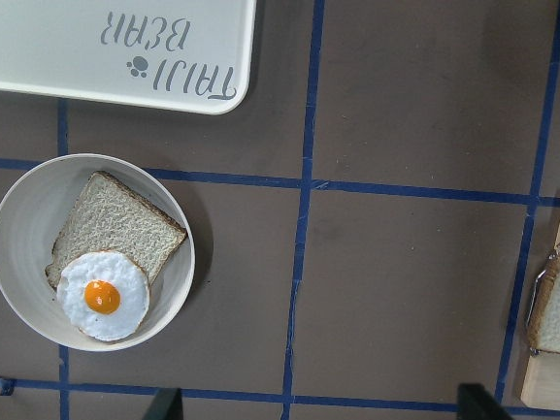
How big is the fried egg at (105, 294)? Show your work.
Physical size ~ 9.1 cm
Edges: (67, 265), (141, 321)
Size in the image = sqrt((141 - 67)**2 + (321 - 265)**2) = 93 px
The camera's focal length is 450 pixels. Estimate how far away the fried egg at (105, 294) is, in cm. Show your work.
Depth = focal length * physical size / size in the image = 450 * 9.1 / 93 = 44.0 cm
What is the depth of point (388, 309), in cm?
48.5
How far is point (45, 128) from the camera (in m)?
0.45
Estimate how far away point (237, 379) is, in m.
0.50
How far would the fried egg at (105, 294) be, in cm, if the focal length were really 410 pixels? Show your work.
Depth = focal length * physical size / size in the image = 410 * 9.1 / 93 = 40.1 cm
